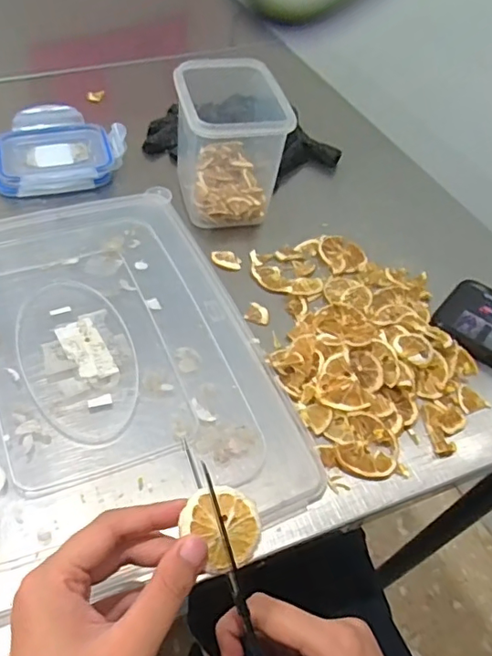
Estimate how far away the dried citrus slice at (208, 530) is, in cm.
27.2
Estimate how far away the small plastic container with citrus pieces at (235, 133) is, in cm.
53.7
